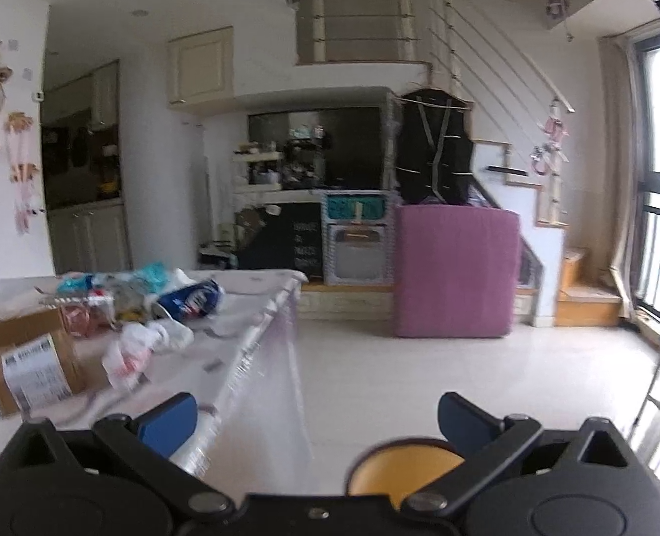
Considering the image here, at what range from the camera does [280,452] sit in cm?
61.6

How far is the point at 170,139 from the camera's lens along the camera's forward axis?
87.93 inches

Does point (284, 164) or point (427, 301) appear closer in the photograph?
point (427, 301)

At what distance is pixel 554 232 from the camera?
6.592 ft

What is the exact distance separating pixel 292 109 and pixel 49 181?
2.323 meters

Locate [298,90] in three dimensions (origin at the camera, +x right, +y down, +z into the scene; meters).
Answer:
(-0.180, -1.058, 2.030)

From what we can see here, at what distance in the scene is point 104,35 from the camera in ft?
5.309

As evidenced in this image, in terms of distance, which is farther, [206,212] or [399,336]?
[206,212]

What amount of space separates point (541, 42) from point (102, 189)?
3.397 m

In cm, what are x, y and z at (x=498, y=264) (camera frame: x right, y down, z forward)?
(93.8, -3.6, 193.2)

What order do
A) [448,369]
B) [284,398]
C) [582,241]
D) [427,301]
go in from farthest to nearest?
[582,241] > [427,301] > [448,369] > [284,398]

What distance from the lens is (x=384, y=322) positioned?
2.281 m

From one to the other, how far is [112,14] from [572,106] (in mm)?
2962

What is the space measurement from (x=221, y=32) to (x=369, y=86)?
1008 mm

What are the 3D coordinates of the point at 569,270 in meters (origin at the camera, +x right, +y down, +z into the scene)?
(1.658, -0.018, 2.200)

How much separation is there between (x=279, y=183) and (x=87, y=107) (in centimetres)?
174.2

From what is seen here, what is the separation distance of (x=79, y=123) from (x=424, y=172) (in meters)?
2.719

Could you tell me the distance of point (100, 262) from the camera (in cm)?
245.8

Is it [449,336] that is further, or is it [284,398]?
[449,336]

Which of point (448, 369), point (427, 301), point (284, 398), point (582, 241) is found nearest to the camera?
point (284, 398)

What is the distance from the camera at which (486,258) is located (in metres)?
1.936

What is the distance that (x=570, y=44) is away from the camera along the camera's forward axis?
1963 millimetres

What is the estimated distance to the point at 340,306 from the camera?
2.339 m
